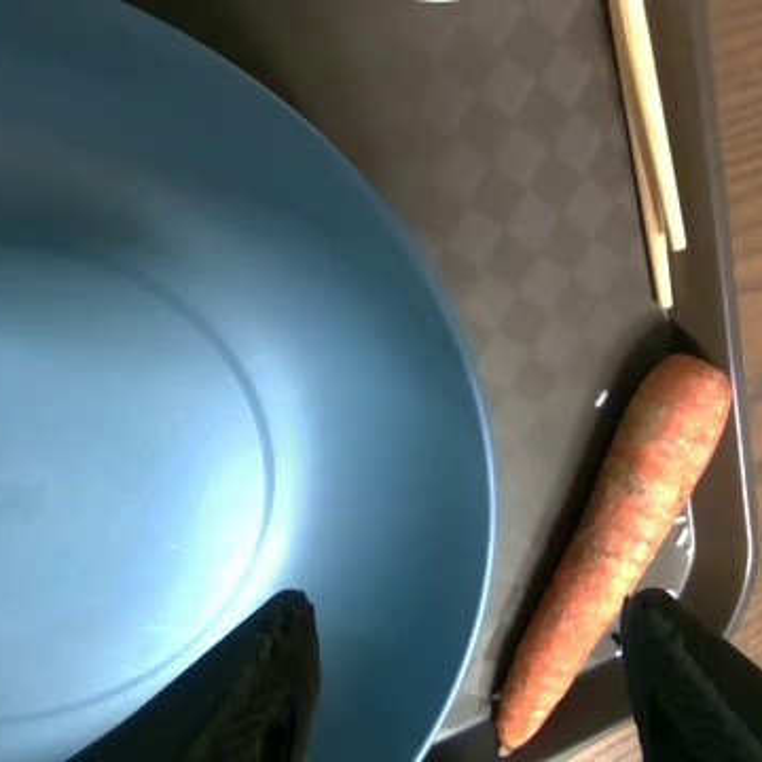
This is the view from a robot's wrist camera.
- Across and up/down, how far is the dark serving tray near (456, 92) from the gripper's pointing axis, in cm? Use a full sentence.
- To line the gripper up with the dark serving tray near (456, 92) in its own frame, it should move 0.1 cm left and 6.2 cm up.
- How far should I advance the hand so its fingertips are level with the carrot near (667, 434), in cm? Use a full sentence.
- Counting only the direction the gripper points, the carrot near (667, 434) is ahead of the jaw tips by 9.4 cm.
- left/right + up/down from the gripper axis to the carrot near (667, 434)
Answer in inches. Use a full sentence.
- The in-plane displacement from the gripper axis to the carrot near (667, 434) amounts to 2.2 in right and 1.0 in down.
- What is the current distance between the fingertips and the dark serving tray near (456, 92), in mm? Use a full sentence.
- The straight-line distance between the gripper tips and the dark serving tray near (456, 92) is 134 mm.
